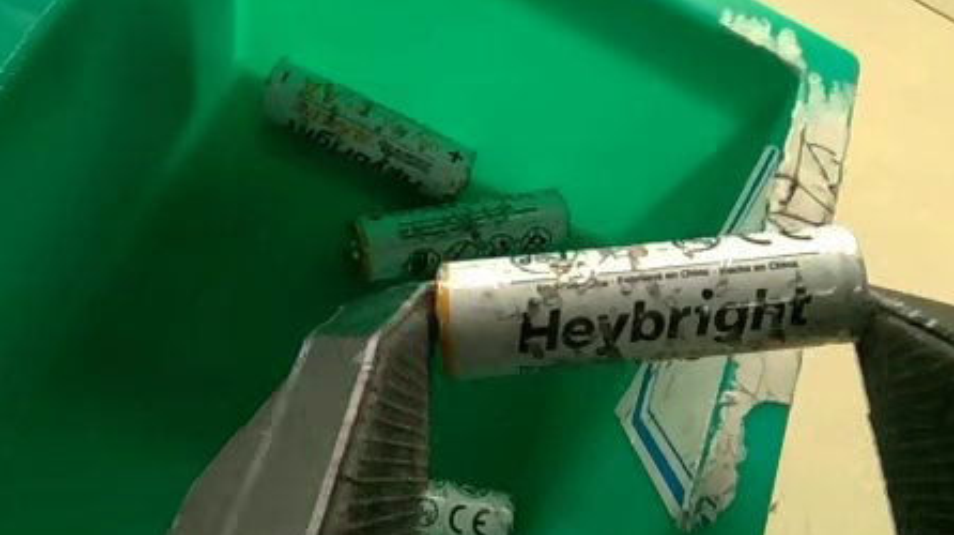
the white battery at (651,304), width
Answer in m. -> 0.014 meters
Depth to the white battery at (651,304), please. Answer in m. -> 0.098 meters
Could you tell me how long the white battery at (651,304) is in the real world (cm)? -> 4.9 centimeters
